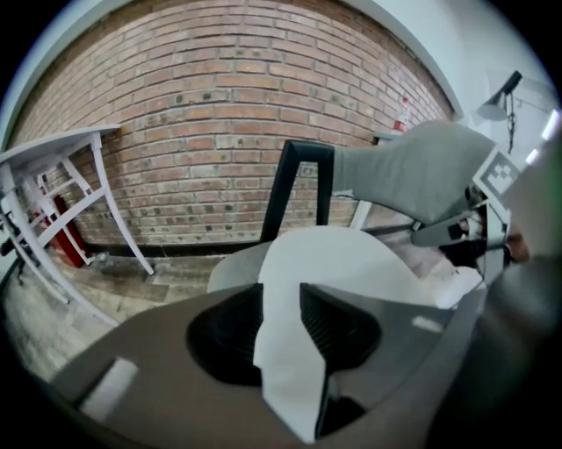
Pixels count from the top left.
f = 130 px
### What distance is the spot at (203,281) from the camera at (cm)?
59.7 cm

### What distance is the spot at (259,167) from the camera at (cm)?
53.7 cm

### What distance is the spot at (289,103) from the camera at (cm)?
41.4 cm

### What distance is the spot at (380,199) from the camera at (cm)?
28.2 cm

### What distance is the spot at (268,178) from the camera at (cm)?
57.2 cm

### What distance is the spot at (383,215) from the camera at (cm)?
89.6 cm

